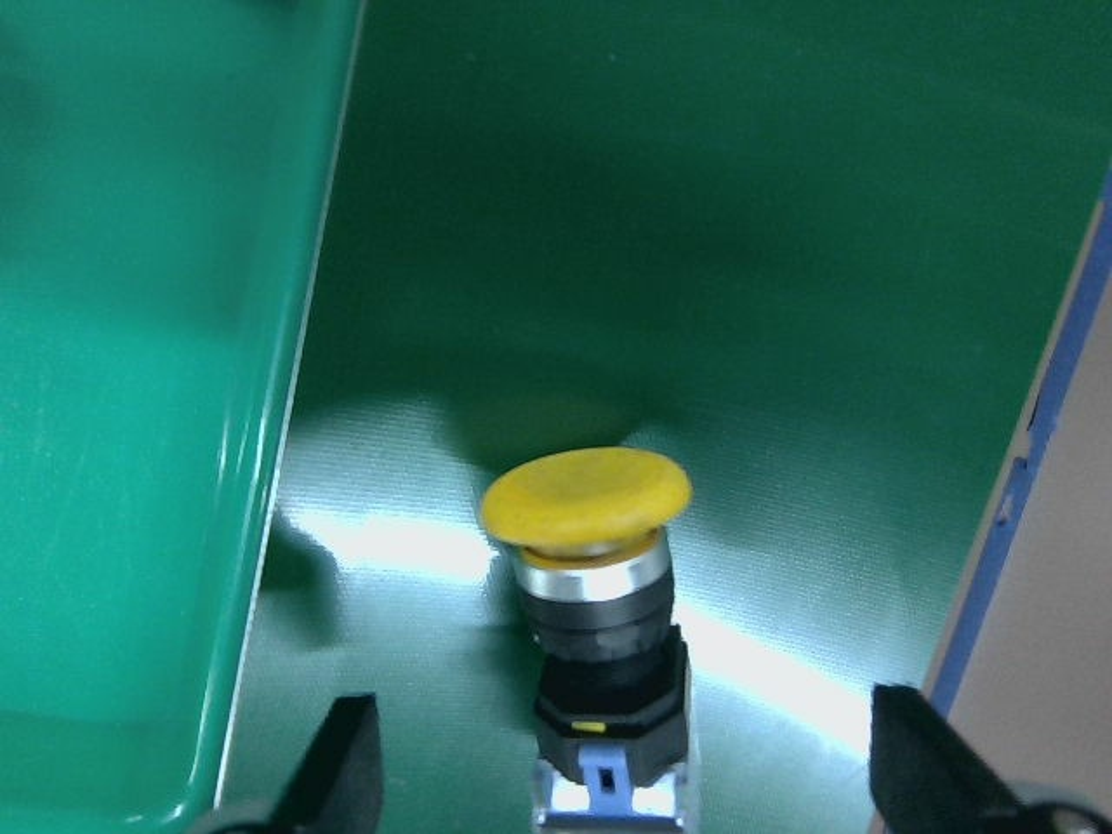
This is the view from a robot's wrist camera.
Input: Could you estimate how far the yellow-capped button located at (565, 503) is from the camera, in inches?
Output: About 5.9 inches.
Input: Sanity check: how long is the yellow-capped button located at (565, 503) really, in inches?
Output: Roughly 1.6 inches at its longest.
